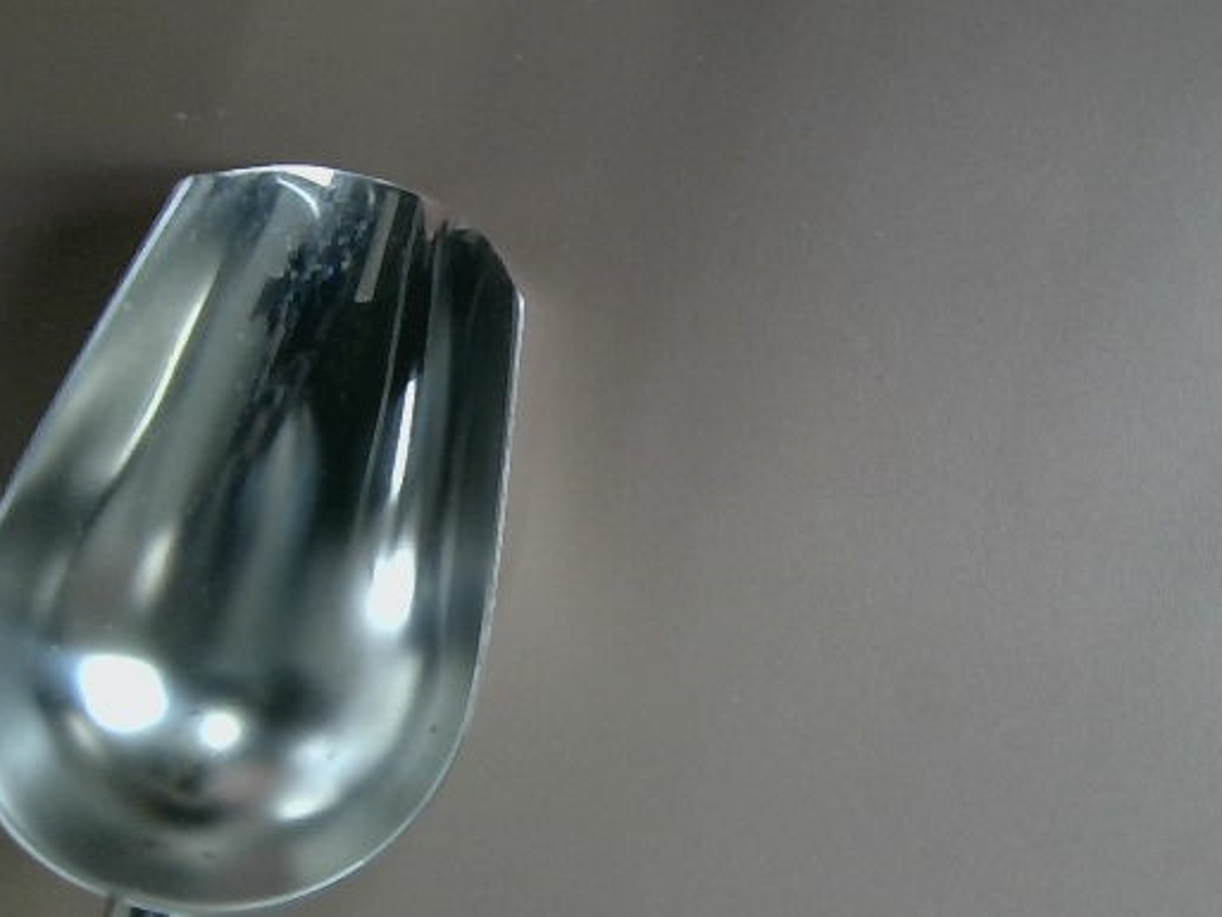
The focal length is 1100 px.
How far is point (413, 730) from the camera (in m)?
0.233
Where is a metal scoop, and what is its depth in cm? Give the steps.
Location: (253, 594)
Opposite edges: (95, 891), (435, 212)
Span in the image = √((435 − 95)² + (891 − 212)²) = 759 px
Actual span ≈ 15.0 cm
Depth = focal length × actual span / span in the image = 1100 × 15.0 / 759 = 21.7 cm
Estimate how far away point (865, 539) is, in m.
0.263
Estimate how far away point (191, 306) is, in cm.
21.8
